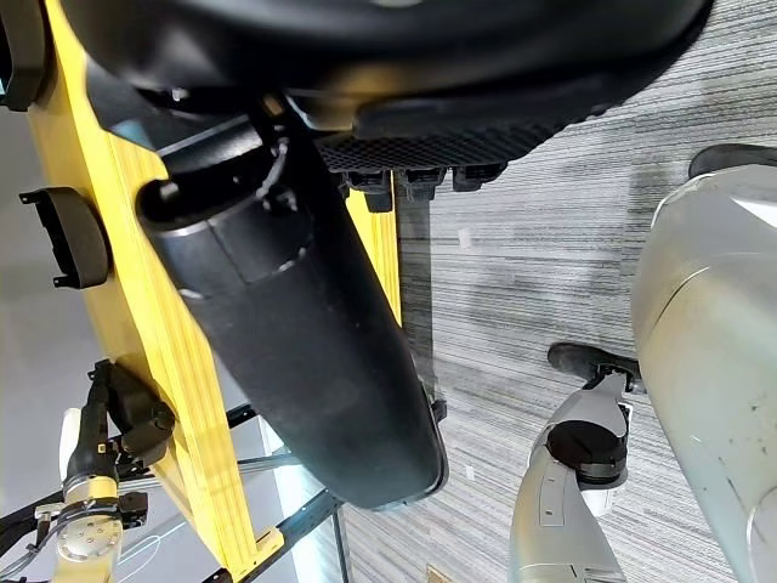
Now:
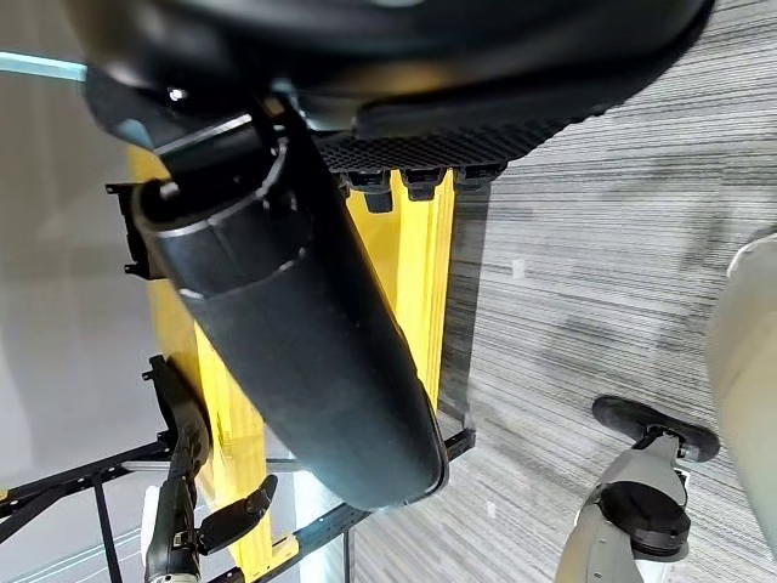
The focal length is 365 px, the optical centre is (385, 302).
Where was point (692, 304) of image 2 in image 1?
[623, 249]
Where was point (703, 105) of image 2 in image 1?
hidden
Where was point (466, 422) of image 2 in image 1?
[436, 394]
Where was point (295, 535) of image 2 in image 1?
[279, 527]
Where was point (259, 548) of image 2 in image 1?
[243, 547]
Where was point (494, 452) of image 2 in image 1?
[466, 418]
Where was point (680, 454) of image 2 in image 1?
[628, 389]
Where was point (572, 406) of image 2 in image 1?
[529, 361]
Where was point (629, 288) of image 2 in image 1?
[566, 242]
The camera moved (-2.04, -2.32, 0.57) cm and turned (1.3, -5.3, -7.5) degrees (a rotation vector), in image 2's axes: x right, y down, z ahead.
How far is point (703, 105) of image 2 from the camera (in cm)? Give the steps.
In image 1: hidden, so can't triangulate
Estimated depth: about 53.1 cm
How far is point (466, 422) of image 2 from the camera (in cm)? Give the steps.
In image 1: (436, 394)
Lens distortion: small
Without the rotation = (436, 394) rotated by (-1.3, 5.3, 7.5) degrees = (458, 413)
Shift in y = 413 - 422 = -9 px, too small to triangulate
Estimated depth: about 95.1 cm
